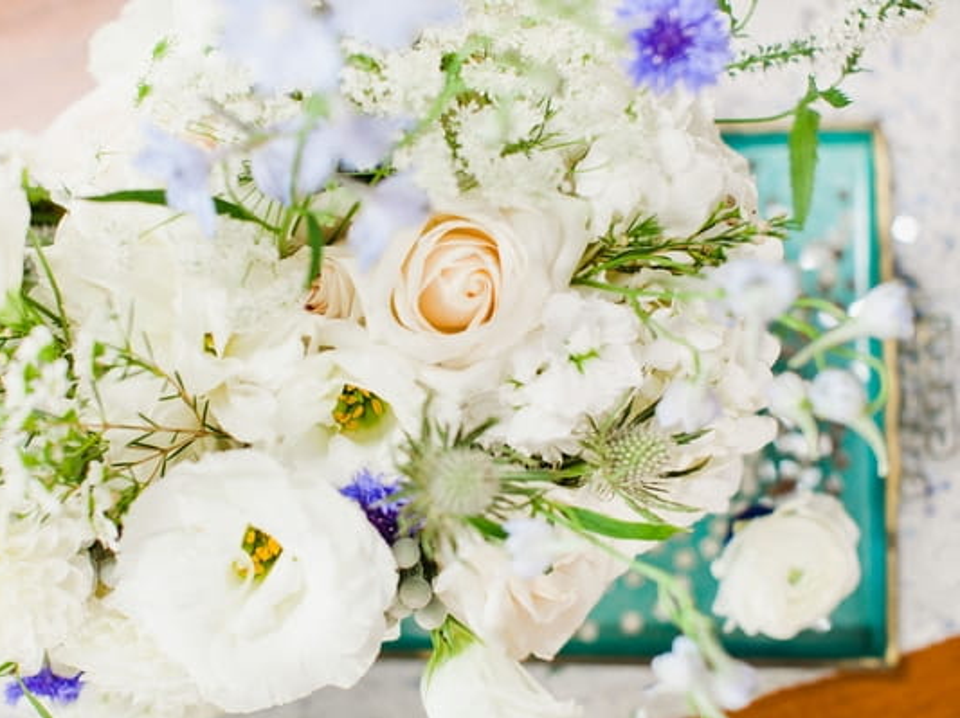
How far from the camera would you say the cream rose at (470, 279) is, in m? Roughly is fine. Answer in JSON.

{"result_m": 0.42}

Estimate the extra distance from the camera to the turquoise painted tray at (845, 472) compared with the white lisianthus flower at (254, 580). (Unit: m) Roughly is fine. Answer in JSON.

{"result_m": 0.23}

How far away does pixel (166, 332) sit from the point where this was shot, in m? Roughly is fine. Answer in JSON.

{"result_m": 0.43}

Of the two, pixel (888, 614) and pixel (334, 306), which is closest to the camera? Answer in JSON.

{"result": "pixel (334, 306)"}

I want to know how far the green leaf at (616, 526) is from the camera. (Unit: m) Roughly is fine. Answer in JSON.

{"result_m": 0.42}

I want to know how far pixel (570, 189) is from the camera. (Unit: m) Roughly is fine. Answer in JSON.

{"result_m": 0.43}

